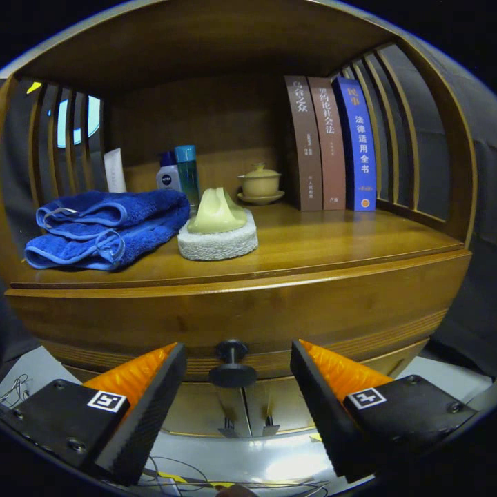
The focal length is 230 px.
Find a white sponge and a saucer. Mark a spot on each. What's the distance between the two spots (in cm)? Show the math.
White sponge: pixel (218, 241), depth ≈ 18.1 cm
Saucer: pixel (261, 199), depth ≈ 38.0 cm
Offset in the image plane ≈ 11.8 cm
Depth offset = 38.0 - 18.1 = 19.9 cm
Distance = √(offset in the image plane² + depth offset²) = √(11.8² + 19.9²) = 23.1 cm
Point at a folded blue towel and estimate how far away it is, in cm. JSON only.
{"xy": [104, 228], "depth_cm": 20.0}
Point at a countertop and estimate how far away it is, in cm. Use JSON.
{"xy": [342, 241], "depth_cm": 19.7}
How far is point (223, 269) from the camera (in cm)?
17.0
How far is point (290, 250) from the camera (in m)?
0.191
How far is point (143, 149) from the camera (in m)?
0.410
